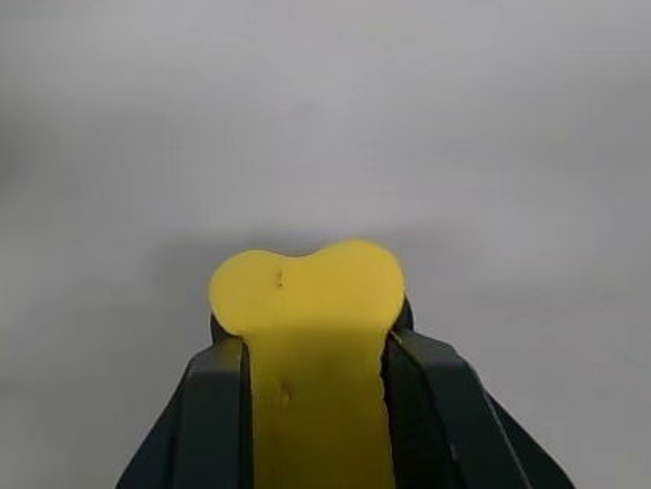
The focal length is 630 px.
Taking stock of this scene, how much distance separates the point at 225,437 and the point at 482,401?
0.098ft

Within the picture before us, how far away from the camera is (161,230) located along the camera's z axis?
121 millimetres

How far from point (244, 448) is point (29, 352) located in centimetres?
6.1

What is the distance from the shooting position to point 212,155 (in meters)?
0.13

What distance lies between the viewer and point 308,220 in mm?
126

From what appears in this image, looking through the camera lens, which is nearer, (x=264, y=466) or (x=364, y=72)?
(x=264, y=466)

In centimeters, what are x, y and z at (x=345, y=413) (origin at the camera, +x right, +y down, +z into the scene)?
(0.3, 2.5, 9.0)

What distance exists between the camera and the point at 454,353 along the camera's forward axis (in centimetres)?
8.5

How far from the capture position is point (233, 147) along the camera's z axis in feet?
0.43

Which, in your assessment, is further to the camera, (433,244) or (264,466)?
(433,244)

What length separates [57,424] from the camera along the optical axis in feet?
0.33

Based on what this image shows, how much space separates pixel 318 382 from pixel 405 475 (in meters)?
0.02

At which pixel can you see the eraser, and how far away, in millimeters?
[308, 394], 91 millimeters

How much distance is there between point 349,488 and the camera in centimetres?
8.7

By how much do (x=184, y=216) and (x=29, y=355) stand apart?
0.04 meters

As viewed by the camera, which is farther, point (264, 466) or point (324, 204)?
point (324, 204)

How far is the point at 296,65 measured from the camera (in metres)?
0.14

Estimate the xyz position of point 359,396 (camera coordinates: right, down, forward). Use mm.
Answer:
(5, 22, 91)
